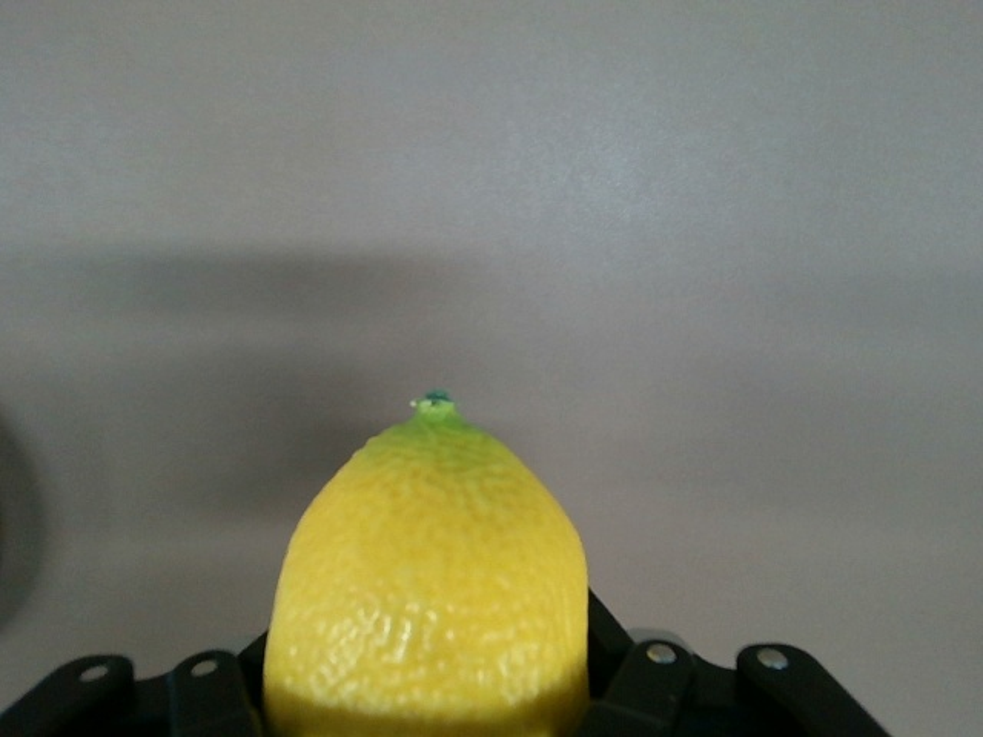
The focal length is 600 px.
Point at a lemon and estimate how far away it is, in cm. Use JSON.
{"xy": [432, 599], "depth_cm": 8.8}
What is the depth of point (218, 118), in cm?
26.6
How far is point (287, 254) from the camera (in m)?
0.282
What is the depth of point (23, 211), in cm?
27.0
